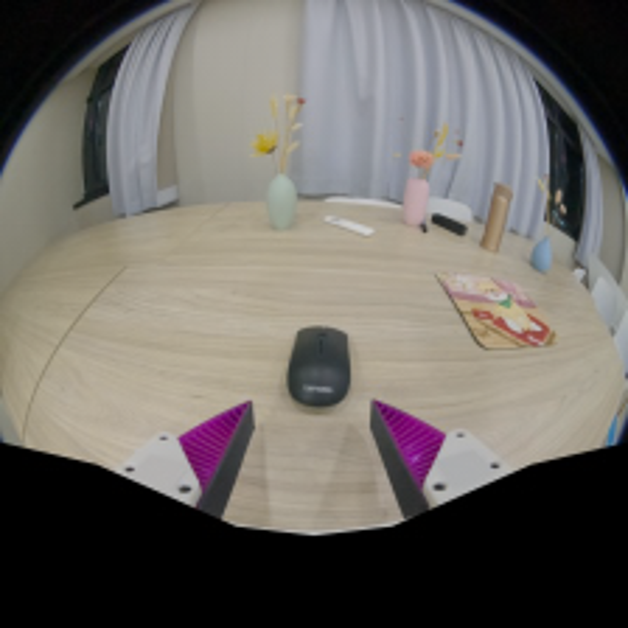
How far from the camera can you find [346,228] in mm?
589

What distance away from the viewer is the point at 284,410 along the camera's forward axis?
8.41 inches

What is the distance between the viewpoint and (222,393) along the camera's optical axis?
0.223 meters

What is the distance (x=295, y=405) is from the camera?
8.64 inches

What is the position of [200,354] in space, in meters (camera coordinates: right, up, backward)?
(-0.132, -0.048, -0.260)

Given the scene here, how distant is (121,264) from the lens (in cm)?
43.8

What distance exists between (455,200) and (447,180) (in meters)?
0.124

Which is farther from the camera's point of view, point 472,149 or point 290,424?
point 472,149

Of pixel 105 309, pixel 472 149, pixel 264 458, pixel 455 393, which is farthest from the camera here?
pixel 472 149

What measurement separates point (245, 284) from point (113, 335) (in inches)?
9.06

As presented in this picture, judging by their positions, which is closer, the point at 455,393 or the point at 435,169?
the point at 455,393

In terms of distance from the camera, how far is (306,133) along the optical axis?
0.902 metres

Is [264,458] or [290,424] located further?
[290,424]

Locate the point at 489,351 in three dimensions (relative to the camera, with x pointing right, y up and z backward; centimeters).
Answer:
(24.3, -5.4, -27.4)

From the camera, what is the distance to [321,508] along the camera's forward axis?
14.2 cm

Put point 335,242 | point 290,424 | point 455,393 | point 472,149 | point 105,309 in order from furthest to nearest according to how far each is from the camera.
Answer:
point 472,149
point 335,242
point 105,309
point 455,393
point 290,424

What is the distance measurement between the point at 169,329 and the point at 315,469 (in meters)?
0.252

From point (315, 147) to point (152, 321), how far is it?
1.057 metres

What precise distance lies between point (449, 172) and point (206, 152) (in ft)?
4.357

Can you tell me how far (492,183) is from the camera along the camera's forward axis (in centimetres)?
95.3

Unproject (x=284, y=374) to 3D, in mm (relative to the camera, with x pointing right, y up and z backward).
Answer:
(-31, -63, -248)

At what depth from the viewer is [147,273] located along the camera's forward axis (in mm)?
405

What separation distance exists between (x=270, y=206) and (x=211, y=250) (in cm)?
17.1
